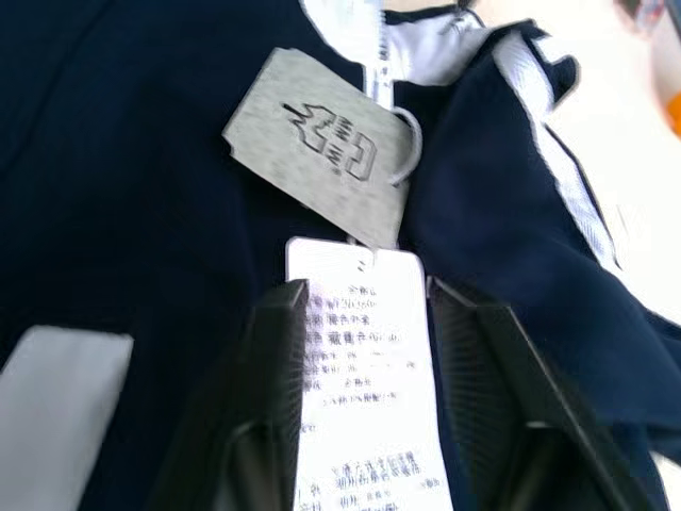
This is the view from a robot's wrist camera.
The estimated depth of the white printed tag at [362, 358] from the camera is 5 inches.
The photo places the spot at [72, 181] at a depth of 4 inches.
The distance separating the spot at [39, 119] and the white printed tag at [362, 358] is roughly 4 inches.
